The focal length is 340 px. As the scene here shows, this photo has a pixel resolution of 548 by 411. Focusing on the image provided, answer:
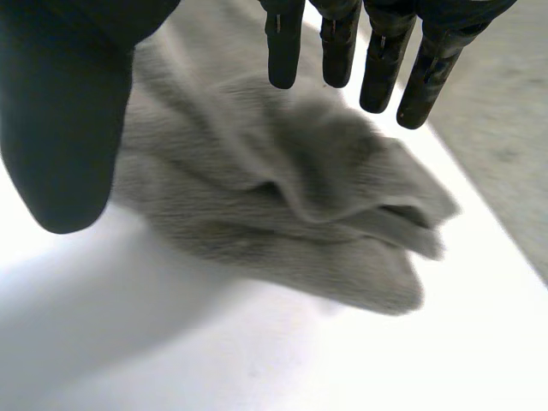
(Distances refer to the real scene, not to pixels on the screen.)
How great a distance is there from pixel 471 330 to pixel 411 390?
12.4 cm

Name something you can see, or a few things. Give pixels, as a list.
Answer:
- towel [282, 197]

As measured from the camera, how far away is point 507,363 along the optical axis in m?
0.395

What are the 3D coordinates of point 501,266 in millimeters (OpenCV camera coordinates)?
(339, 94, 492)

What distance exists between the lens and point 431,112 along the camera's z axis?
2.159ft

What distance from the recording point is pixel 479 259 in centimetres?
47.0

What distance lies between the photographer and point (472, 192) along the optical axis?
22.23 inches

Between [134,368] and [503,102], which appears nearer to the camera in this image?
[134,368]

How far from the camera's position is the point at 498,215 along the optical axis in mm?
590

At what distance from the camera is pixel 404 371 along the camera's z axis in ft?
1.074

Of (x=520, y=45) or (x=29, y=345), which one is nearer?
(x=29, y=345)

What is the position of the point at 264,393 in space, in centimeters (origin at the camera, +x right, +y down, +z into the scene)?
(-0.6, 15.8, 27.7)

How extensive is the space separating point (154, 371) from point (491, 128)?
2.110 ft

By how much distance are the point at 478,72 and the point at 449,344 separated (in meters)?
0.483

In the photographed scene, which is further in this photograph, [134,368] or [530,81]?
[530,81]

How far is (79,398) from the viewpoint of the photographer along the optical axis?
0.234 m

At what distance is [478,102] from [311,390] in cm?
57.4

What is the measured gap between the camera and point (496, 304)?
0.438 meters
